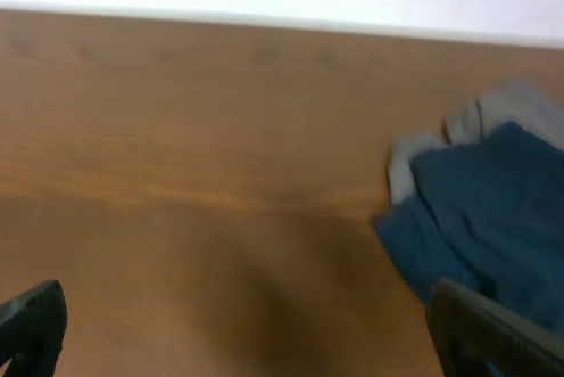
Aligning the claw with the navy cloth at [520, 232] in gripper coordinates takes 23.3 cm right and 10.2 cm down.
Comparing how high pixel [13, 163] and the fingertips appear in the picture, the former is higher.
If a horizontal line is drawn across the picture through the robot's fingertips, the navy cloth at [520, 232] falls above it.
